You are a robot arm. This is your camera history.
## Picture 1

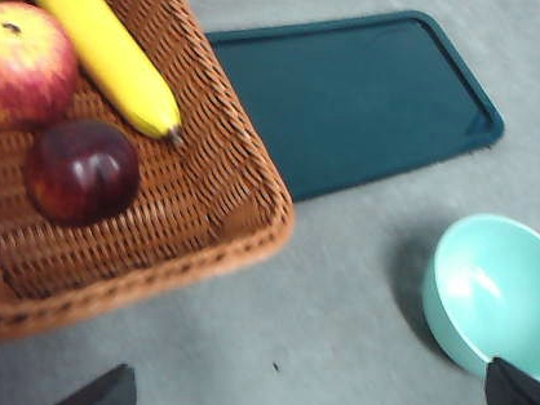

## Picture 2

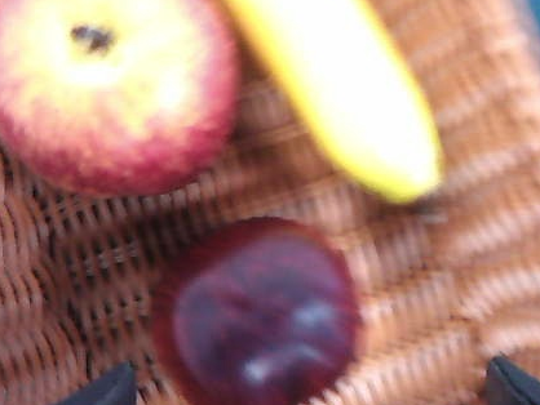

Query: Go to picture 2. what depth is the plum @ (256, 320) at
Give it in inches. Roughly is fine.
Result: 6
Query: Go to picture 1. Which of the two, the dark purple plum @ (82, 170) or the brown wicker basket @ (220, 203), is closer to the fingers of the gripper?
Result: dark purple plum
